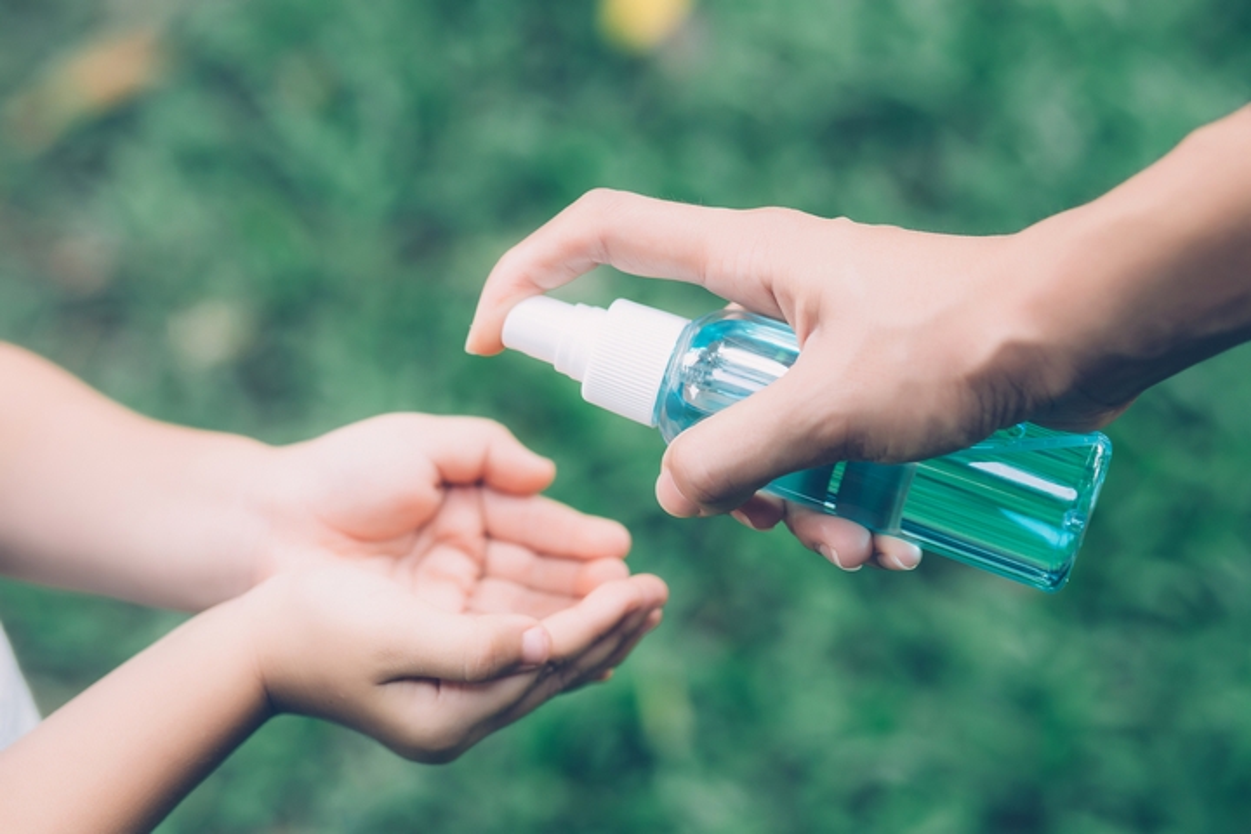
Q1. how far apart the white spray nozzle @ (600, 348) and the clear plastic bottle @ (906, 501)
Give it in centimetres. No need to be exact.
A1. 8 cm

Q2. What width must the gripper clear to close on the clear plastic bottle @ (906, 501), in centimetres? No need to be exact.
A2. 4 cm

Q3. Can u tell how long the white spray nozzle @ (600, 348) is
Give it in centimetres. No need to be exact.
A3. 4 cm

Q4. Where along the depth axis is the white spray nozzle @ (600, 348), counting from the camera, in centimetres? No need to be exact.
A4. 29 cm

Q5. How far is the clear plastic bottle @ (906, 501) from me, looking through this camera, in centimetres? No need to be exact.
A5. 31 cm

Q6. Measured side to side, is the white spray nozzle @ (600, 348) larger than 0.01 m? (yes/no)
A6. yes

